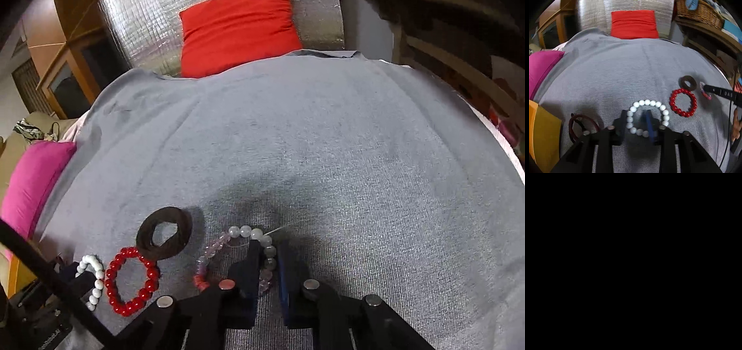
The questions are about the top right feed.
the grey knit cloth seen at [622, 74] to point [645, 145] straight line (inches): 6.0
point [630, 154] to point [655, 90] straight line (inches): 4.6
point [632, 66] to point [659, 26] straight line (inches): 30.8
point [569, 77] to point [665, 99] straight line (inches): 10.4
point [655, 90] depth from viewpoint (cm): 15.1
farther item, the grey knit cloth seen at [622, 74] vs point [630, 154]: grey knit cloth seen at [622, 74]
